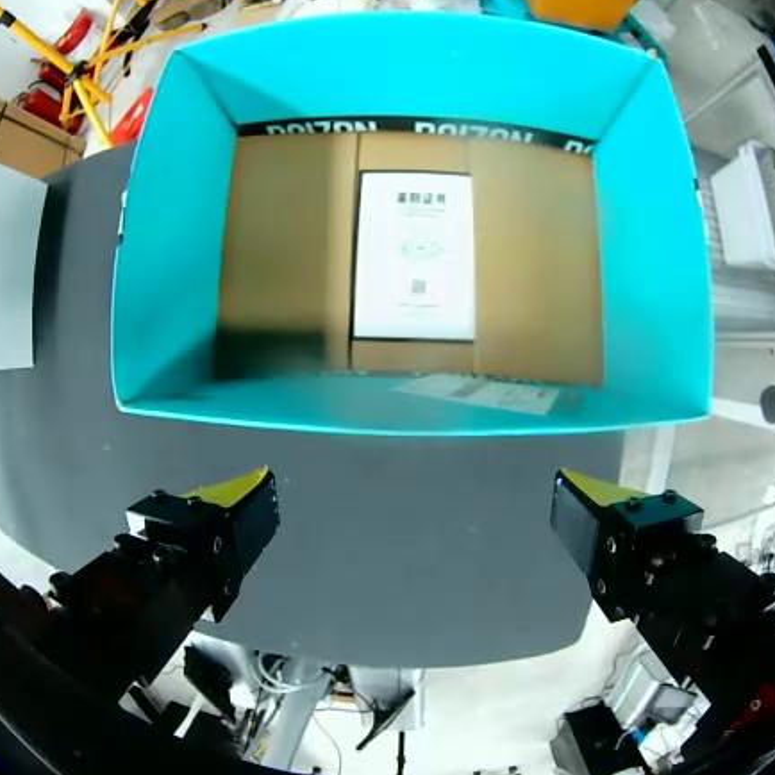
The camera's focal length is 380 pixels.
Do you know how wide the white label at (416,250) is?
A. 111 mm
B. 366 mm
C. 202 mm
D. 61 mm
A
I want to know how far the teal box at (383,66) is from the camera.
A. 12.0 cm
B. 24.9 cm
B
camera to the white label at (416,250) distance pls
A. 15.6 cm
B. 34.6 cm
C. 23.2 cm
B
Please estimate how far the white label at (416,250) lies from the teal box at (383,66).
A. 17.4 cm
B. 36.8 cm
A
